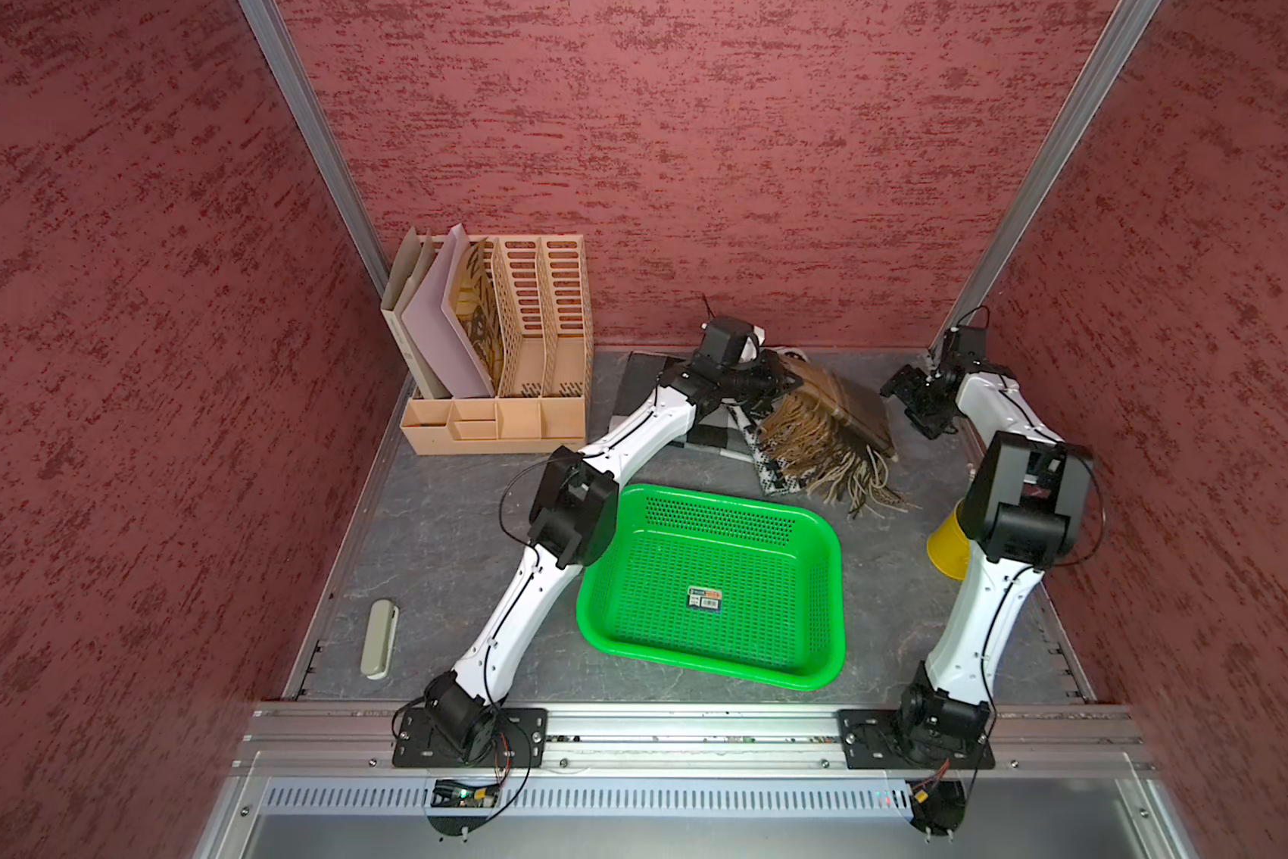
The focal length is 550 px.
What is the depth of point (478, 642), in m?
0.664
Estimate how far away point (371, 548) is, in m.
0.941
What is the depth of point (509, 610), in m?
0.658
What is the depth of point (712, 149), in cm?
91.1
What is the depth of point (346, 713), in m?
0.784
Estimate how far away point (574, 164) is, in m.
0.935
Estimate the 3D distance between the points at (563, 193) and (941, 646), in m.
0.898
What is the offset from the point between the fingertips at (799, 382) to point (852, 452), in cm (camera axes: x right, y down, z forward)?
9.9, 12.1, 2.0
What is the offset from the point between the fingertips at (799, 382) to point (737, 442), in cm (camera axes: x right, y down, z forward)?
-9.0, 11.1, 10.9
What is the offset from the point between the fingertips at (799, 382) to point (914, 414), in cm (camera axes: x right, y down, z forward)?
19.9, 5.5, 0.4
